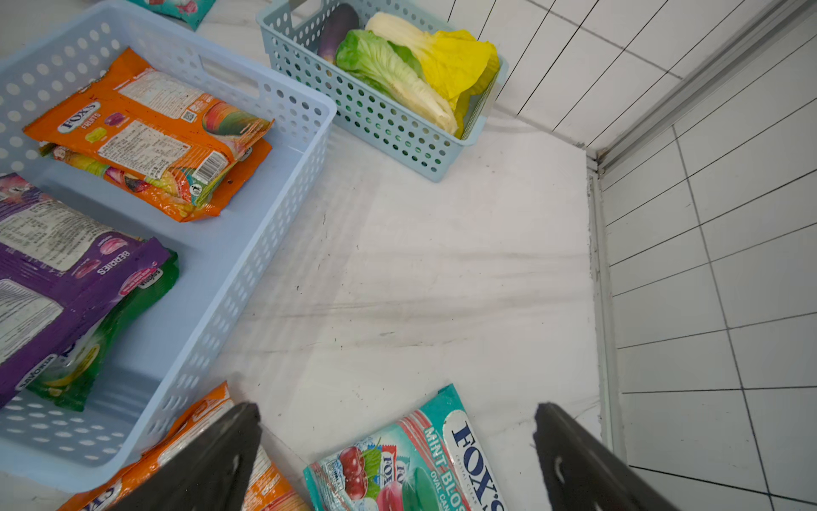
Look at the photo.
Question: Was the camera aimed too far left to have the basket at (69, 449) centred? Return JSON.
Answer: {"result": "no"}

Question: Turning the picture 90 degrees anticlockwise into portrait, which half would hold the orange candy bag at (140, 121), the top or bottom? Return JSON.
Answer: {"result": "bottom"}

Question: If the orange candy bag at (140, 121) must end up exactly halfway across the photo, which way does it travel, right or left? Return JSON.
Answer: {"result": "right"}

